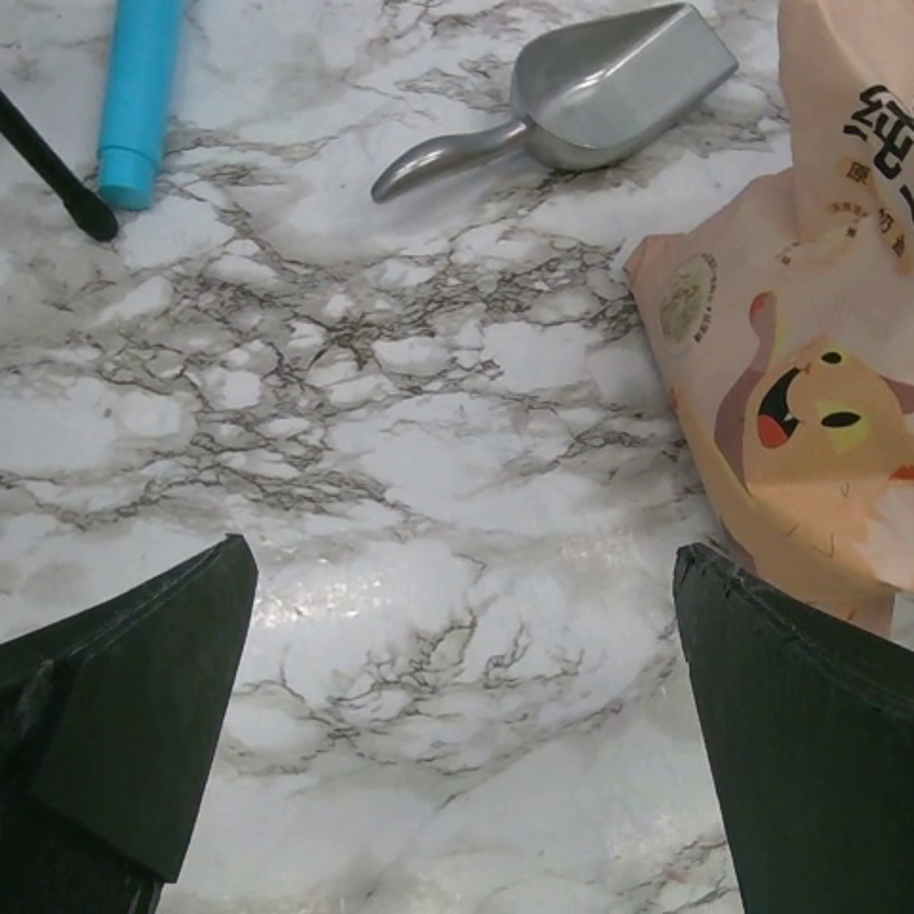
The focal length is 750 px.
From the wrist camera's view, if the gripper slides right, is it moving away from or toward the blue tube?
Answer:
away from
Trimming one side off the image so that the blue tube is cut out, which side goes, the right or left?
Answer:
left
